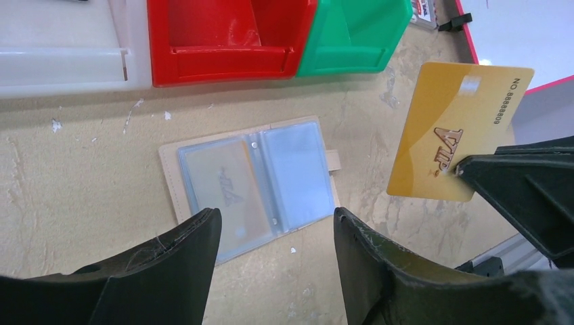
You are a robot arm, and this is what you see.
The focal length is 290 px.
Question: Which direction, right or left, would a robot push the gold VIP card at (467, 96) to get it to the card holder at (256, 174)?
Answer: left

Question: If the robot picked up the gold VIP card at (467, 96), which way would it have to carry it in the image to reach the card holder at (256, 174), down or up?
Answer: down

Question: Would a robot that picked up the card holder at (256, 174) and carried it to the gold VIP card at (467, 96) need to move it farther from the camera or closer to the camera?
Answer: closer

